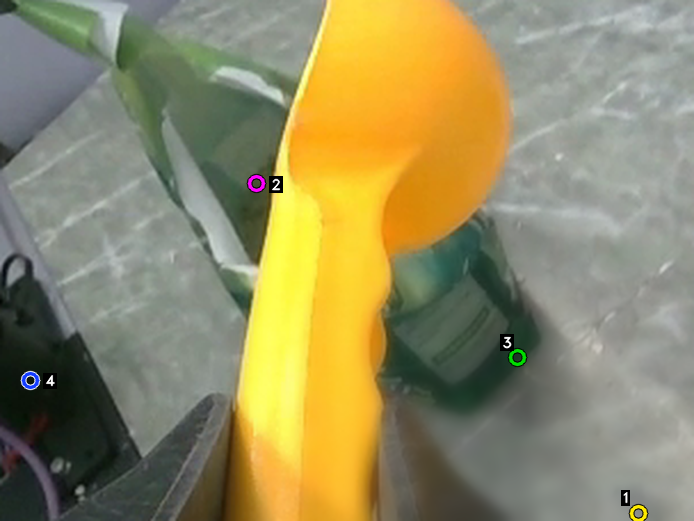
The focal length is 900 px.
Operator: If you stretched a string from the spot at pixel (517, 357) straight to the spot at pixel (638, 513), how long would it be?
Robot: about 101 mm
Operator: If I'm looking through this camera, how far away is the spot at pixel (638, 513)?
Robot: about 424 mm
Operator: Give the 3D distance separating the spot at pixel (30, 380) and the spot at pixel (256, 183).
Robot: about 339 mm
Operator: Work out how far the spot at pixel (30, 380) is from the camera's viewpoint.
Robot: about 608 mm
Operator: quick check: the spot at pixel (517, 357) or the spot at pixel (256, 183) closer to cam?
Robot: the spot at pixel (256, 183)
